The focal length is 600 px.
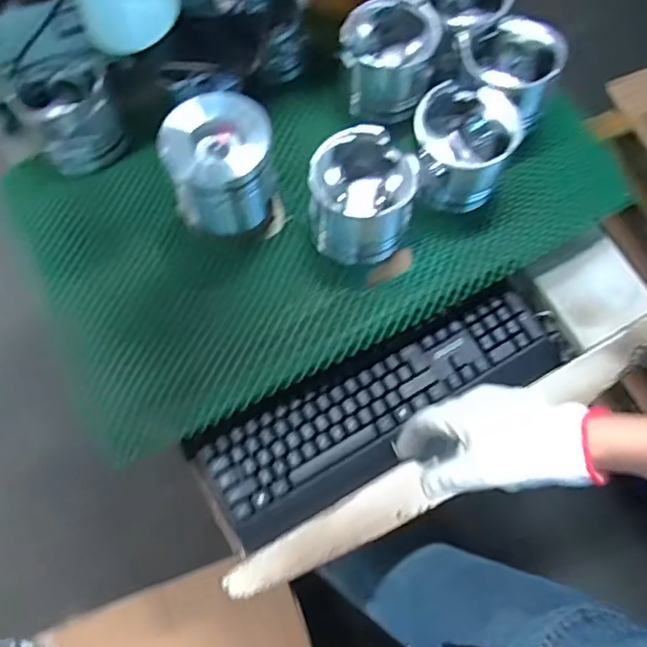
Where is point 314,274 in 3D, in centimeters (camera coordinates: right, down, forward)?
(-1.0, -5.5, 68.2)

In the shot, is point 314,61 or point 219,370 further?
point 314,61

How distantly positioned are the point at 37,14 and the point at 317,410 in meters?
0.559

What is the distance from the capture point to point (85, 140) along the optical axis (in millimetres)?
730

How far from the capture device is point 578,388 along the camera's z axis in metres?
0.729

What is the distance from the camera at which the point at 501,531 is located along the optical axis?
1.448 m

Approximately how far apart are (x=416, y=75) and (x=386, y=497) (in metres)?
0.503

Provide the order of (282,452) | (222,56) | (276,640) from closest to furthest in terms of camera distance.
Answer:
(282,452) < (222,56) < (276,640)

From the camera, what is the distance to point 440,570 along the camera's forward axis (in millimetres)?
699

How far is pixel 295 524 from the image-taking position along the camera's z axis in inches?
26.79

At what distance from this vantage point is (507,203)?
73.3cm

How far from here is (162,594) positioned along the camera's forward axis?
3.436ft

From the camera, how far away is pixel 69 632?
1.023m

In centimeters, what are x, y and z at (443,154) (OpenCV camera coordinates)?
(12.9, -18.1, 65.6)

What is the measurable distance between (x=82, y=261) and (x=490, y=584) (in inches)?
22.75

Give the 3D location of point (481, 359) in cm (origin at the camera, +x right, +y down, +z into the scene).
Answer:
(19.1, 4.4, 73.7)

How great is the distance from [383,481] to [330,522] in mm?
75

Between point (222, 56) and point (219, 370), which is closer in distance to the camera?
point (219, 370)

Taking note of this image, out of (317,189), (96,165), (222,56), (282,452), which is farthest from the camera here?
(222,56)

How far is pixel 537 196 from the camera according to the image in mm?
738

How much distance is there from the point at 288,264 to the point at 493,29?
1.240 feet

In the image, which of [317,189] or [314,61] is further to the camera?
[314,61]

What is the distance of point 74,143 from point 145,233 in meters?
0.141
